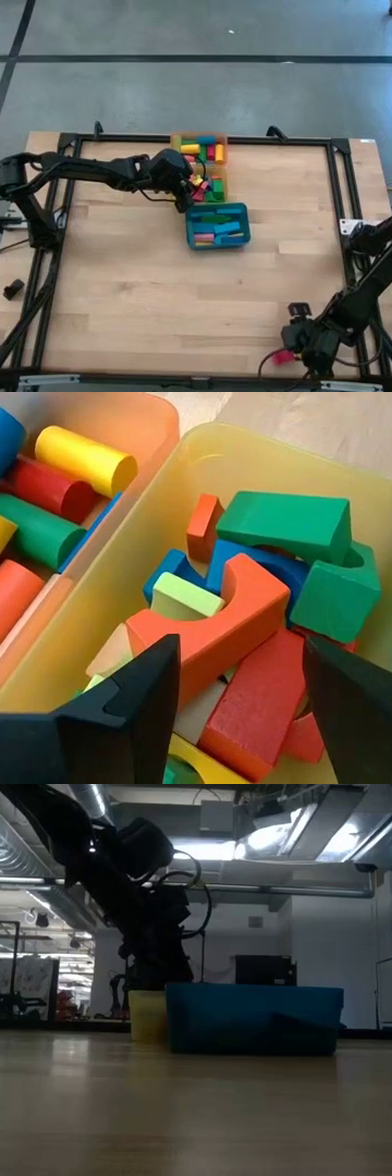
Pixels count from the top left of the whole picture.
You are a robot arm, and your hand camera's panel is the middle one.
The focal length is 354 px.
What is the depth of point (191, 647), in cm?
12.5
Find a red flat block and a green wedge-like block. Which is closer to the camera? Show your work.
Red flat block: at (258, 703), depth: about 14.5 cm
Green wedge-like block: at (285, 523), depth: about 16.7 cm
Compare the depths: 14.5 < 16.7
Closer to the camera: red flat block
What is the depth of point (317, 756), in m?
0.14
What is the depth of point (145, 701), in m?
0.07
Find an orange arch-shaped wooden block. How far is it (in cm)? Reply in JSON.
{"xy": [215, 626], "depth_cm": 13.1}
